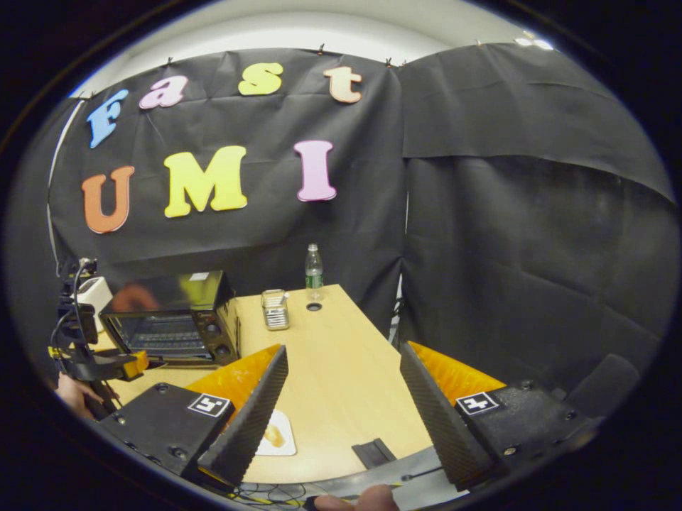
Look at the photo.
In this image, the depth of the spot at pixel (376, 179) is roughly 1.018 m.
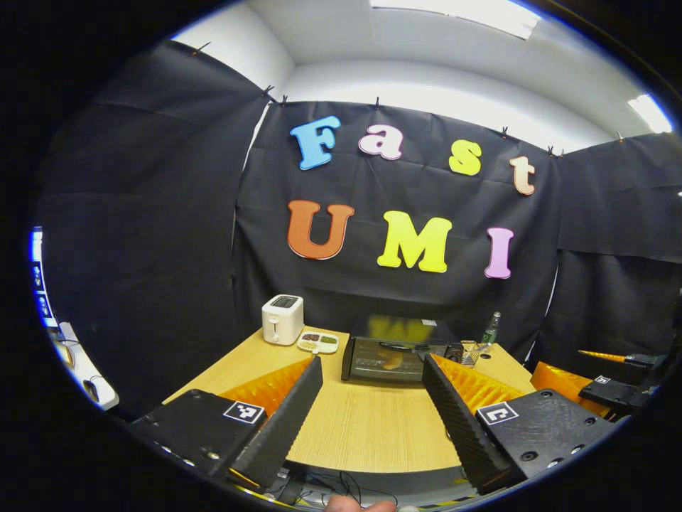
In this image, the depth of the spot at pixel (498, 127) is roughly 0.903 m.
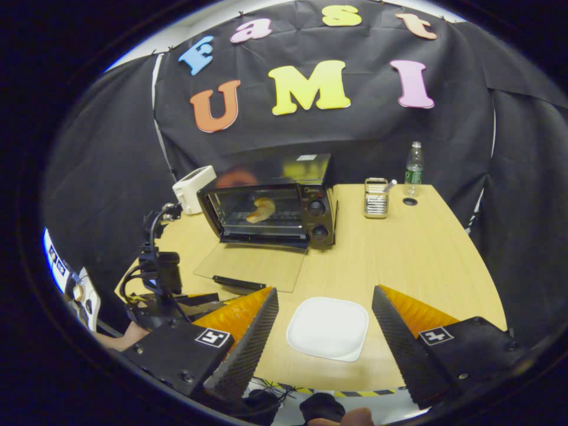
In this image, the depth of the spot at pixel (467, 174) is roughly 0.607 m.
